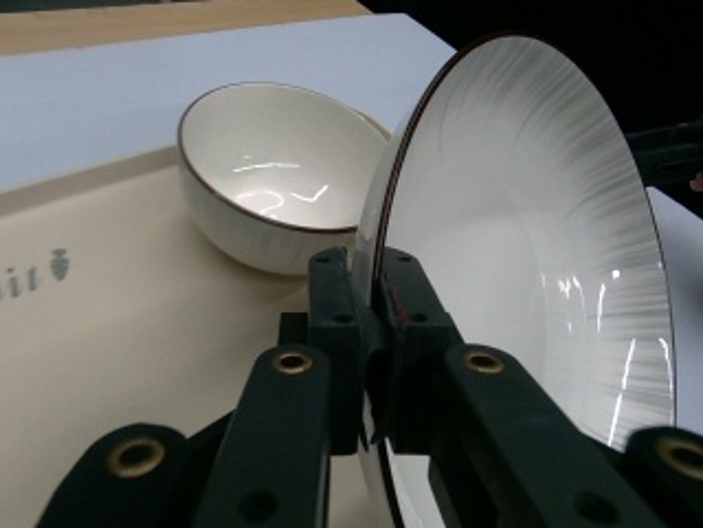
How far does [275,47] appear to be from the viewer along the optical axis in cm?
44.4

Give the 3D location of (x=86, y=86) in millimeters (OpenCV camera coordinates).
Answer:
(-187, -125, 318)

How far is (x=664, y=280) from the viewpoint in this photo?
21.6cm

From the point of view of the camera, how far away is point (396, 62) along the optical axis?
50.9 centimetres

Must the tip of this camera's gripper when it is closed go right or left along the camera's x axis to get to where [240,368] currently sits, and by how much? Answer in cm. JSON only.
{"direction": "left", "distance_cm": 5.4}

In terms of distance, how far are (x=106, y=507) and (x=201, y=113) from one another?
221mm

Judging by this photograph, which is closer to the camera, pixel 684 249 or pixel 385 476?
pixel 385 476

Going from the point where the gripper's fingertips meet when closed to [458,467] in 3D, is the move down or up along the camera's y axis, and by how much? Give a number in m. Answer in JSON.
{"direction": "down", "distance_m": 0.024}

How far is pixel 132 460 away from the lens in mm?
56

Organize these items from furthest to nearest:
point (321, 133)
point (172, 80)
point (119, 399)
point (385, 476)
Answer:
1. point (172, 80)
2. point (321, 133)
3. point (119, 399)
4. point (385, 476)

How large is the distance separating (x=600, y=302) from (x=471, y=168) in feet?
0.300

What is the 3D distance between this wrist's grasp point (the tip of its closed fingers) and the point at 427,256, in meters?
0.062

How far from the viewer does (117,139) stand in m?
0.295

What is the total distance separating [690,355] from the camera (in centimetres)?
34.6

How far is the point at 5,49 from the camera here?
328mm

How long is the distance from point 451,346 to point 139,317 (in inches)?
7.32

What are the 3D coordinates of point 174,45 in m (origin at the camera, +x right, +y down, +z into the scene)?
(-0.150, -0.186, 0.391)

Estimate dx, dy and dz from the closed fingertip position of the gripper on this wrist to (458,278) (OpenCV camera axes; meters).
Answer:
(0.038, -0.001, 0.066)

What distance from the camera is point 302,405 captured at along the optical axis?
63 mm

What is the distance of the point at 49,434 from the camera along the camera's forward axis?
0.178 metres

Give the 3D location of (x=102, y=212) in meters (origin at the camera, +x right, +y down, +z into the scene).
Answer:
(-0.139, -0.029, 0.253)

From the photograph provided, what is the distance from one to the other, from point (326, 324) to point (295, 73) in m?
0.393

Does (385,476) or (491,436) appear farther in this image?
(385,476)

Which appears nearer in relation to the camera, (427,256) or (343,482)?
(427,256)

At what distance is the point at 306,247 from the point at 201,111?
0.094 m

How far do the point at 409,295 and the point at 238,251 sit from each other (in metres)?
0.147

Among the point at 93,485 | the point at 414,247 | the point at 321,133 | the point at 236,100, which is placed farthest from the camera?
the point at 321,133
